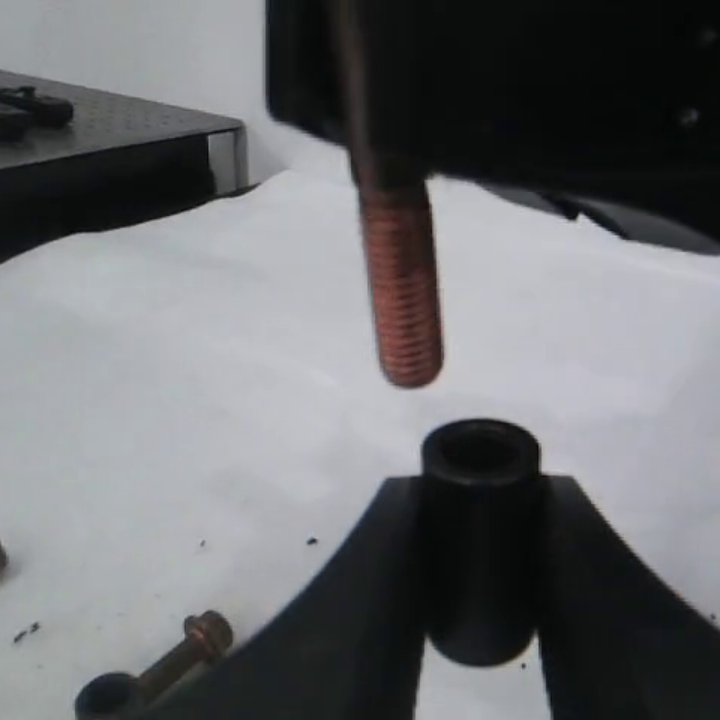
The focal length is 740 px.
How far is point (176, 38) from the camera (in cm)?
84.6
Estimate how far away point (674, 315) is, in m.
0.618
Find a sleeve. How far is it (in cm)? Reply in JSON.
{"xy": [482, 579], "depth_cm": 10.6}
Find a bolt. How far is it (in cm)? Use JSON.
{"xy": [398, 285], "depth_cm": 9.3}
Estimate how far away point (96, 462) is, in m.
0.362
